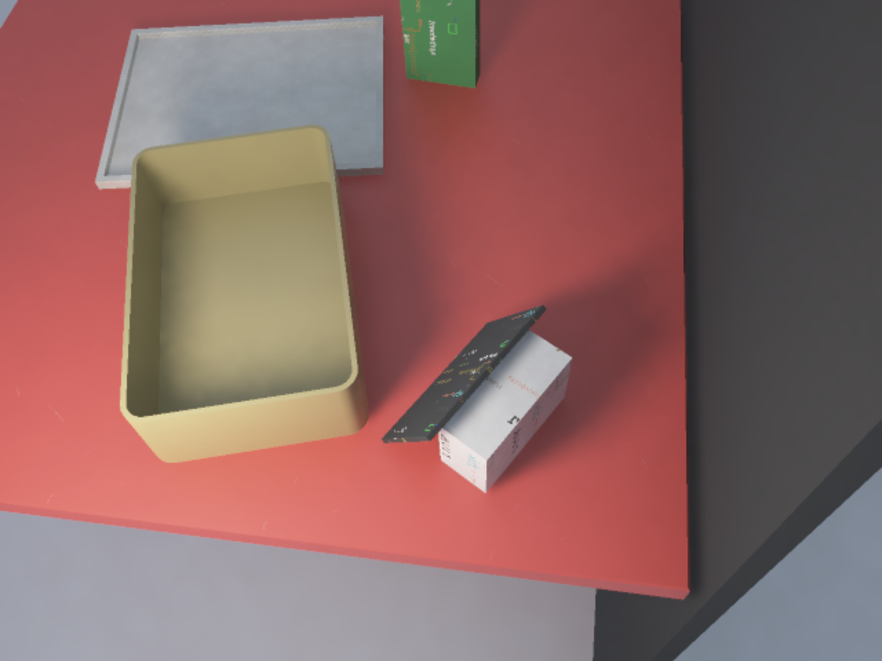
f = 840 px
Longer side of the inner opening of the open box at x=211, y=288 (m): 0.298 meters
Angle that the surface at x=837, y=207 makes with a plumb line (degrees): 0°
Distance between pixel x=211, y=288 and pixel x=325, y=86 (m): 0.304 meters
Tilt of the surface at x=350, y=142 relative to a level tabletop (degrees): 0°
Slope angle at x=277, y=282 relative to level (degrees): 0°
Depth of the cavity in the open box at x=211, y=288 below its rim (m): 0.080 meters
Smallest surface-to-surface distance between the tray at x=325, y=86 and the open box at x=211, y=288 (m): 0.006 meters
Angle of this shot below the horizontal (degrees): 58°
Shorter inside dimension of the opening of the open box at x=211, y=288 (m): 0.186 meters
